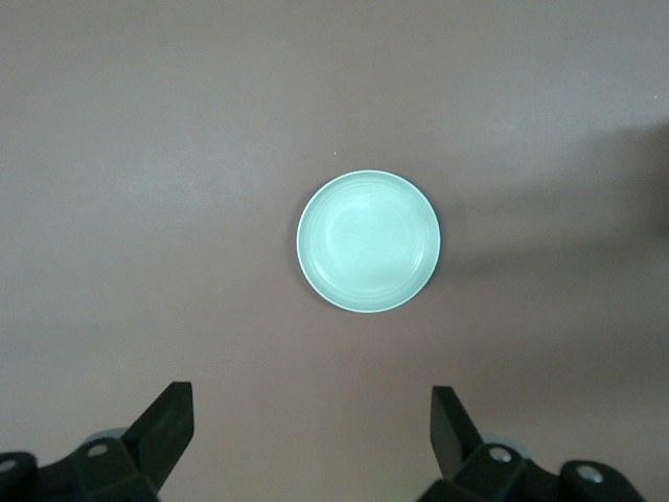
How far do you reckon the spot at pixel (446,111) is from the spot at pixel (428,477) in mm? Format: JSON Answer: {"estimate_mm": 537}
Which is more close to camera, the spot at pixel (428,477) or the spot at pixel (446,111)? Format: JSON Answer: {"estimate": "spot at pixel (446,111)"}
For this image, determine the depth of the spot at pixel (200,294). Measure in mm. Format: JSON Answer: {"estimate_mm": 557}
From the camera's point of view, is the spot at pixel (180,390) more than 200 mm away? Format: JSON Answer: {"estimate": false}
At what distance from the camera does the spot at pixel (510,341) appear in mm? Format: JSON Answer: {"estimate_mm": 557}
Estimate the distance from the camera to the spot at pixel (82,158). Measure in mm. Format: JSON Answer: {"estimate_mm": 532}
How much distance separates the camera from the spot at pixel (605,425) in mm? Format: JSON Answer: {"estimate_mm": 574}
Please give distance of the spot at pixel (180,390) from the spot at pixel (200,294). Measure in mm. Format: JSON Answer: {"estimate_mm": 444}
